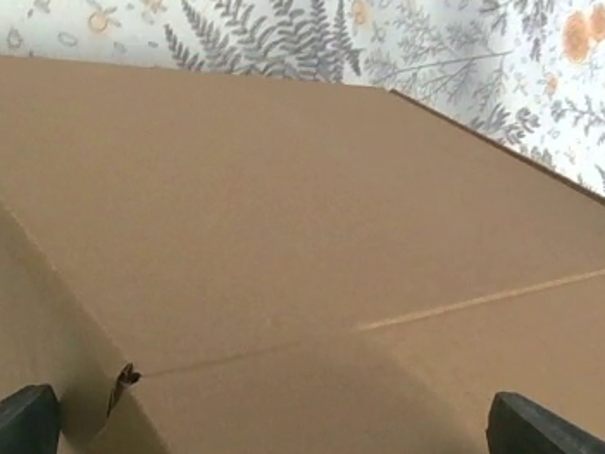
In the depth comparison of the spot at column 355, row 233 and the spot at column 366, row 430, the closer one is the spot at column 366, row 430.
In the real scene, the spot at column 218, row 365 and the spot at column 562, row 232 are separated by 18.2 cm, point to point.
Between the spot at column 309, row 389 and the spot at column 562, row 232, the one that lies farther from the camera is the spot at column 562, row 232.
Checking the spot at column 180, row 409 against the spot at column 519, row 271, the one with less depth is the spot at column 180, row 409.
